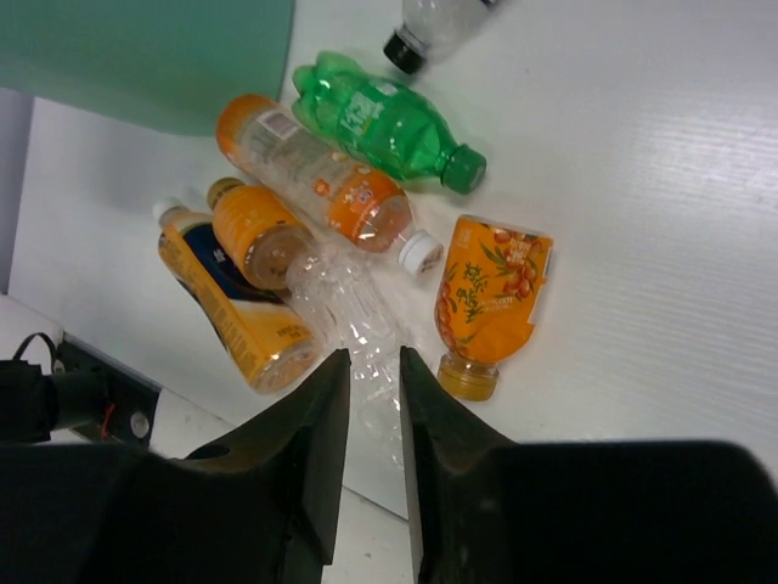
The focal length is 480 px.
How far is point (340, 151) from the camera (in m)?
0.359
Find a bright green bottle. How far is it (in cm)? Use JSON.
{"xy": [379, 121], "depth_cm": 32.4}
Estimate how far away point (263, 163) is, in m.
0.369
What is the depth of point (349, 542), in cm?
40.0
